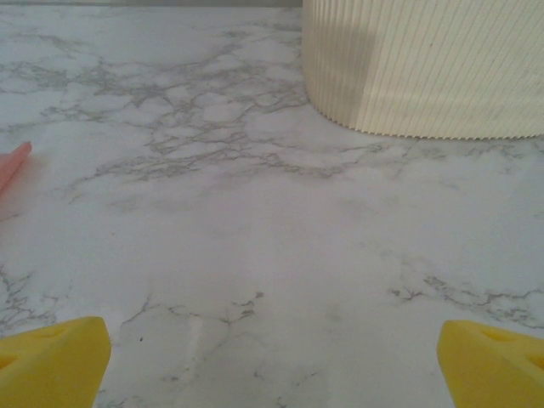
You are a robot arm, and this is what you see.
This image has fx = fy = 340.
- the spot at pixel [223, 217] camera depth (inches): 7.6
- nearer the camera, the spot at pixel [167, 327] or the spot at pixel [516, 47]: spot at pixel [167, 327]
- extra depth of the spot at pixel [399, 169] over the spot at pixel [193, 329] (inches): 2.5
